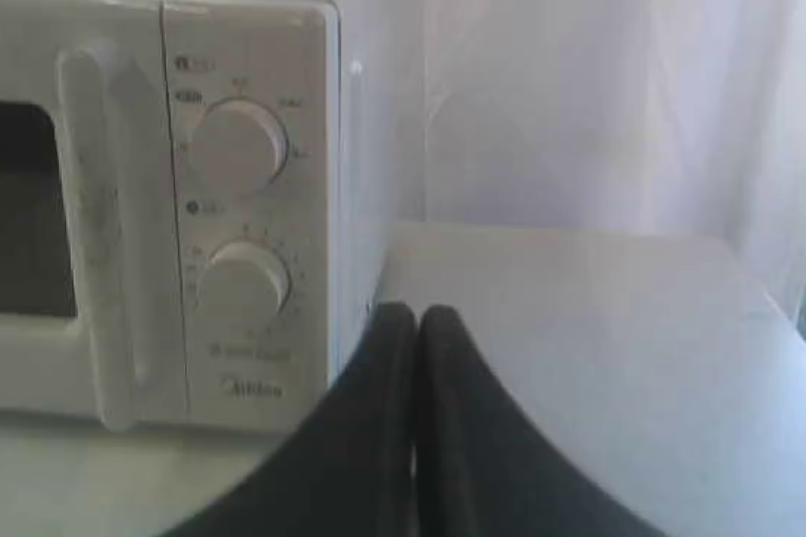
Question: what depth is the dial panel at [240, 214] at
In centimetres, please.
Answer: Depth: 35cm.

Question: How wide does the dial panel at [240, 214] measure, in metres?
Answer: I'd estimate 0.08m.

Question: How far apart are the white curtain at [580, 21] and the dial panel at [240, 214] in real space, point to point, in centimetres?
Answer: Just about 43cm.

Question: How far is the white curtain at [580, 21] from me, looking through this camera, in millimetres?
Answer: That's 675mm.

